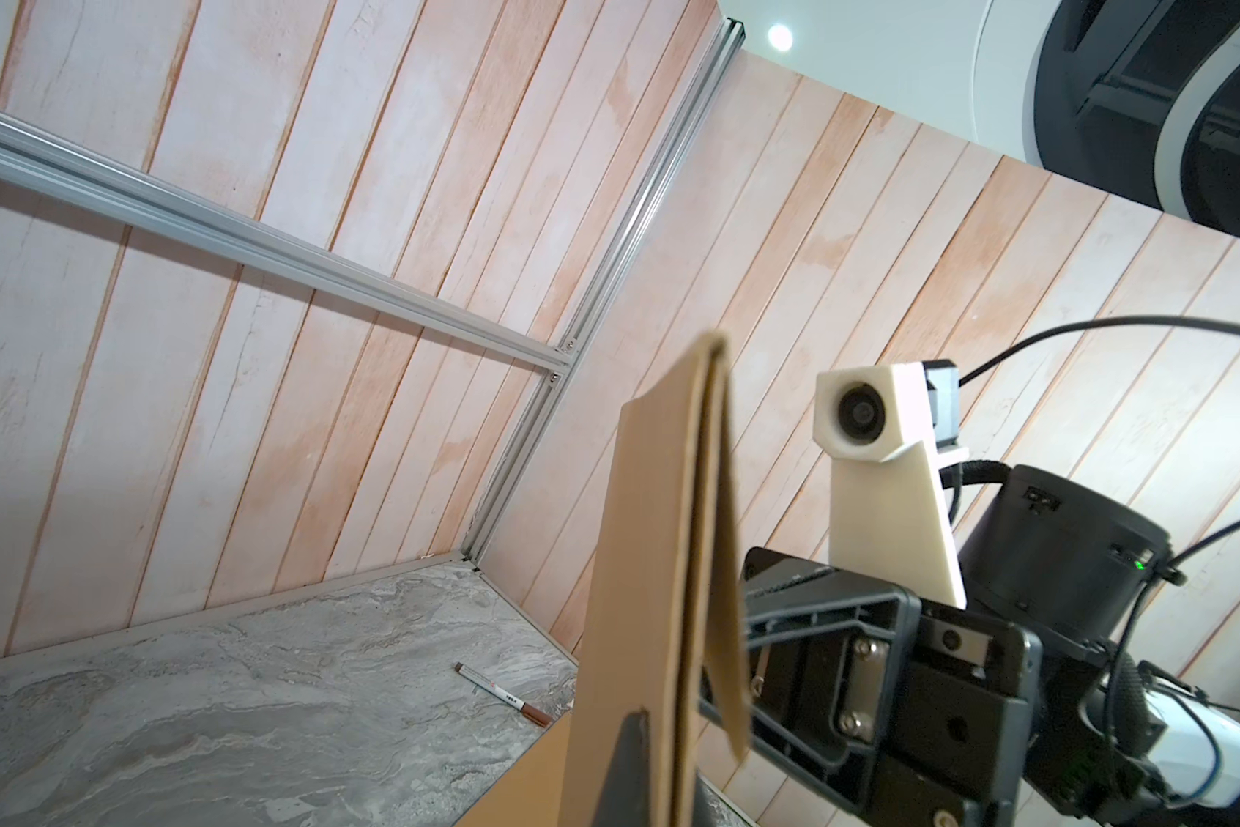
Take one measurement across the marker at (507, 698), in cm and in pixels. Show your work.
Actual size: about 13.9 cm
Edges: (454, 667), (549, 723)
Size in pixels = sqrt((549 - 454)^2 + (723 - 667)^2) = 110 px
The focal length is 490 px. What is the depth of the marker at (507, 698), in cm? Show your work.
Distance from the camera = focal length * actual size / size in pixels = 490 * 13.9 / 110 = 61.9 cm
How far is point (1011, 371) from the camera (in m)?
0.674
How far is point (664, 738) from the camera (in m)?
0.073
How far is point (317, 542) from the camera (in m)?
0.631
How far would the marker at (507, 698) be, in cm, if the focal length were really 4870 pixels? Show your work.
Distance from the camera = focal length * actual size / size in pixels = 4870 * 13.9 / 110 = 615.4 cm
